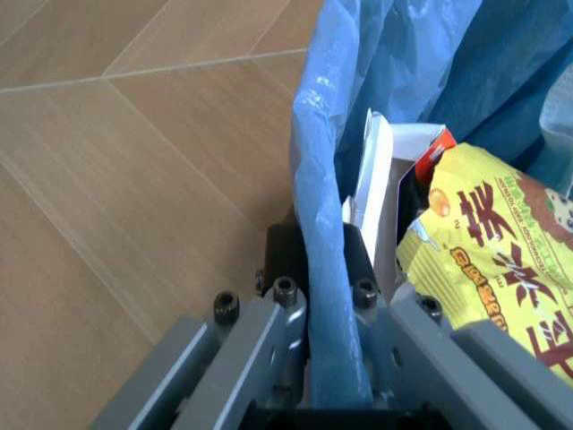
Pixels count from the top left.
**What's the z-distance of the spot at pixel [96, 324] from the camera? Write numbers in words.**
thirty-three centimetres

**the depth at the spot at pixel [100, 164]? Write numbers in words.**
thirty-seven centimetres

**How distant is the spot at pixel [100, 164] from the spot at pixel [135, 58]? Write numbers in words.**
twelve centimetres

